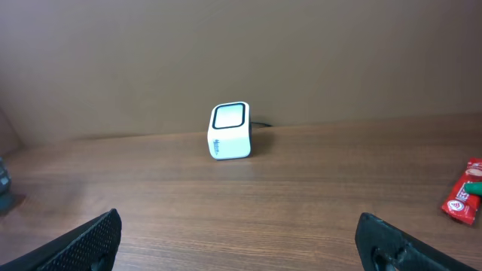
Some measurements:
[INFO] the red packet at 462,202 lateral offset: 10.9in right
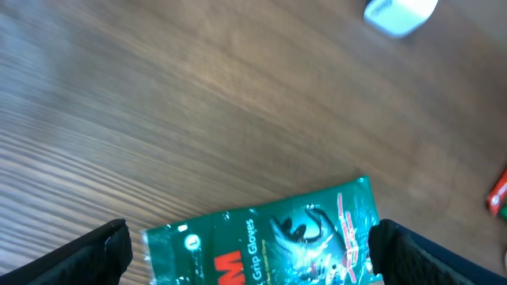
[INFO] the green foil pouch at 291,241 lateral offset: 1.7in right
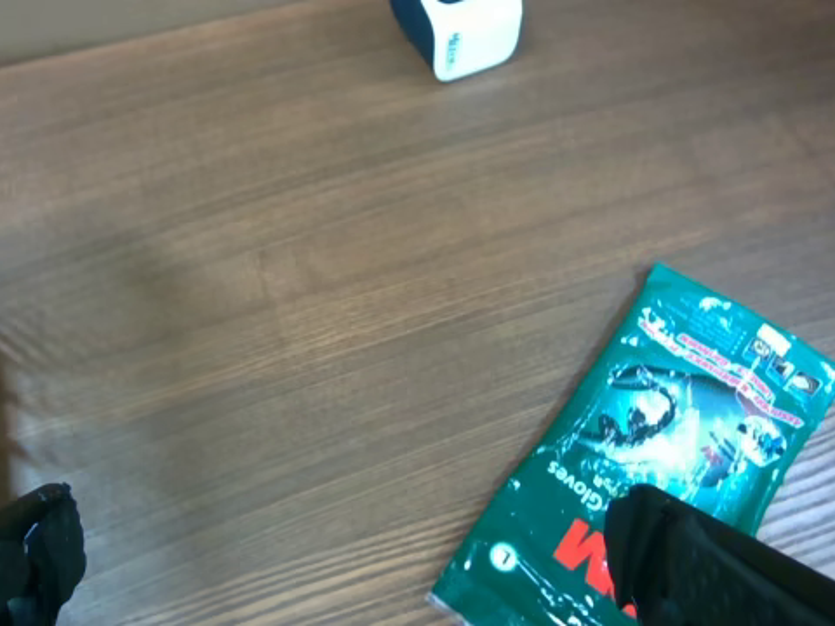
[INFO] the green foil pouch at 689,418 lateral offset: 8.6in right
